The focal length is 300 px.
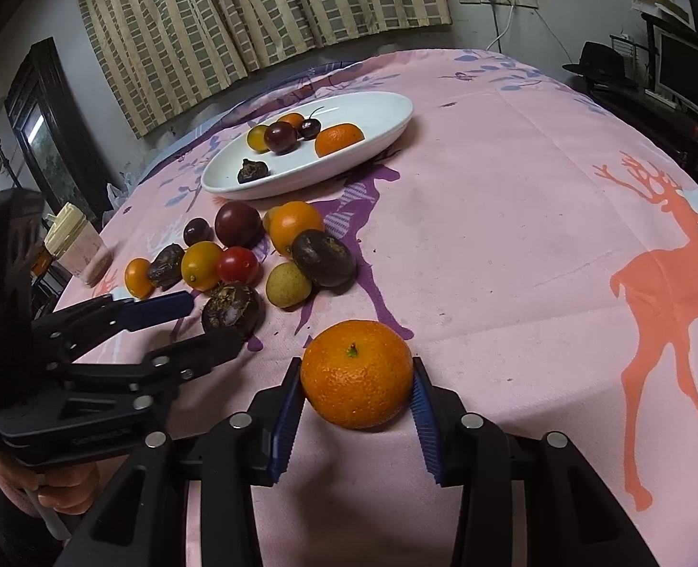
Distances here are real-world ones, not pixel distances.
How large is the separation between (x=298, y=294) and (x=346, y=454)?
9.0 centimetres

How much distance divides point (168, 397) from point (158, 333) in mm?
128

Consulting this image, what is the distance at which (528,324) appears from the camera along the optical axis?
11.8 centimetres

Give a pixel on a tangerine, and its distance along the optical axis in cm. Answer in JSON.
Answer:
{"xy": [357, 380], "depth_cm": 9.4}

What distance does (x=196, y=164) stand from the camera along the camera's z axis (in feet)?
1.549

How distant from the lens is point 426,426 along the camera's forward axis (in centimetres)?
8.1

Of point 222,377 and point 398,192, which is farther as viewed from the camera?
point 398,192

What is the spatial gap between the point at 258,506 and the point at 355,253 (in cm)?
15.5

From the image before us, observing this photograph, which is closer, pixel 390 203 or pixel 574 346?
pixel 574 346

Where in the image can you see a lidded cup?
[76, 248]

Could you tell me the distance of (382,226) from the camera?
0.640ft

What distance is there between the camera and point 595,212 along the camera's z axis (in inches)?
5.55

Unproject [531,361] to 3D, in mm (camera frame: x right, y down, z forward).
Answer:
(78, 33, 106)

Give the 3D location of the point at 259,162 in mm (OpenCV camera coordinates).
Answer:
(-97, -130, 289)

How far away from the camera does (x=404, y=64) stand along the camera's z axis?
1.748ft

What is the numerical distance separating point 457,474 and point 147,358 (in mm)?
124

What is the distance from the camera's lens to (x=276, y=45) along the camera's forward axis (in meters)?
0.781

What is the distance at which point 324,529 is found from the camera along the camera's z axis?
3.38 inches

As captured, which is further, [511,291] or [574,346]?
[511,291]
